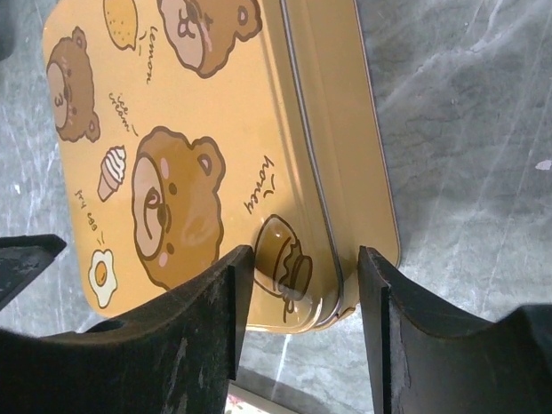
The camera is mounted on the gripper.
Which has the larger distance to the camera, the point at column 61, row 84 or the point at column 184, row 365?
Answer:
The point at column 61, row 84
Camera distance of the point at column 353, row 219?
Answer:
150 mm
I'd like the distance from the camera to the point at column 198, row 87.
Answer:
159 mm
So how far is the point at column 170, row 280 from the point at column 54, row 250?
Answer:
118 mm
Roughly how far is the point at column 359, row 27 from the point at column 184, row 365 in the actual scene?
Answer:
162 mm
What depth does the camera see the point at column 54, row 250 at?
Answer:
265 mm
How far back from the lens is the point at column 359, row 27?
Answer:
176 mm
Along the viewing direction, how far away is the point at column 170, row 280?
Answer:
191 mm
